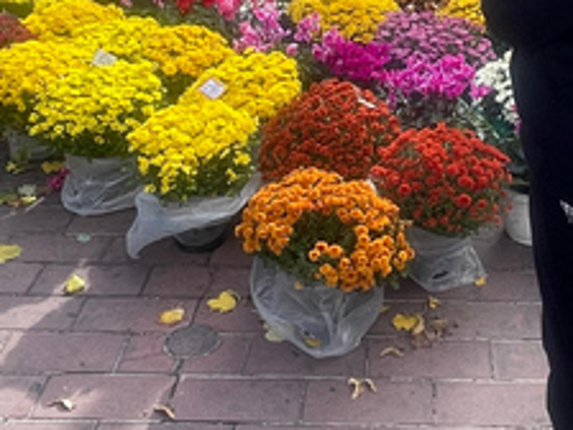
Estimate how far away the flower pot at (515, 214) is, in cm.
387.3
